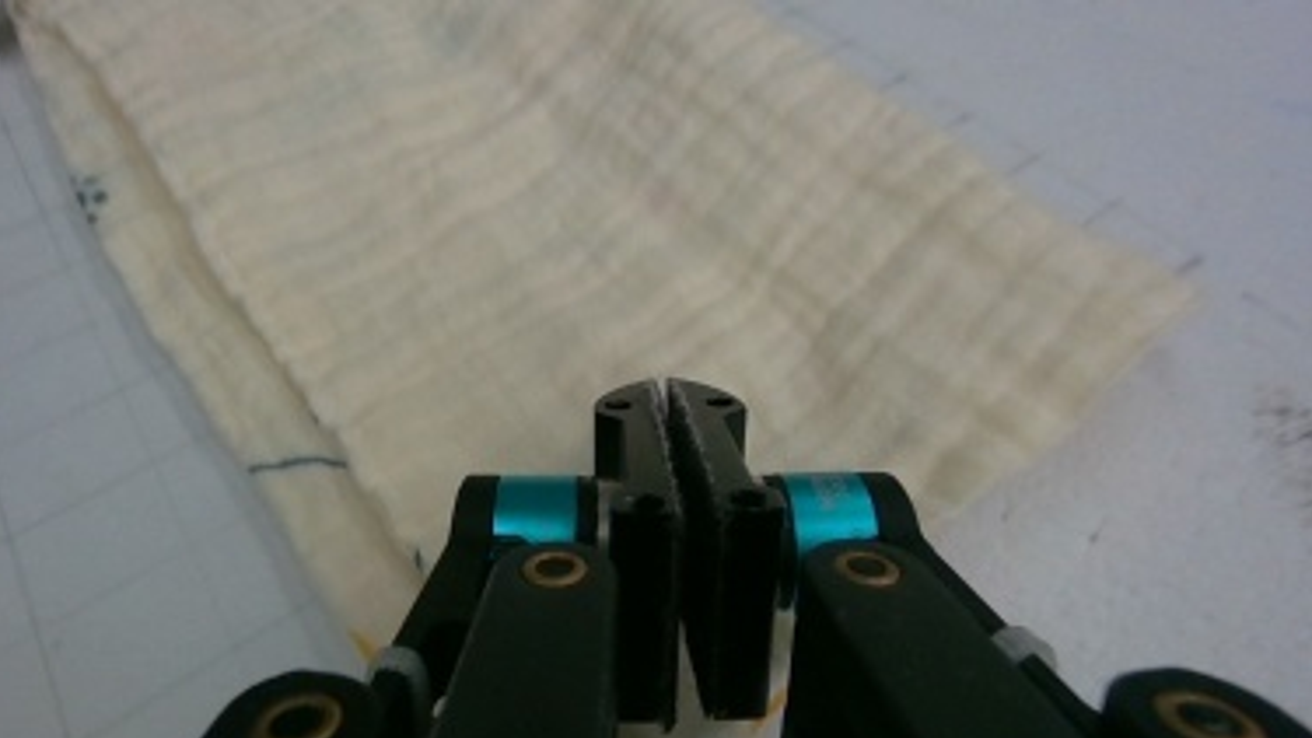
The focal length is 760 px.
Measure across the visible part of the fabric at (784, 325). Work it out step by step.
Actual span ≈ 19.6 cm
Edges: (148, 325), (1163, 325)
Span in pixels = 1163 - 148 = 1015 px
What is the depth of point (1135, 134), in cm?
17.6
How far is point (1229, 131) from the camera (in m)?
0.18
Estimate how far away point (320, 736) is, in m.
0.05
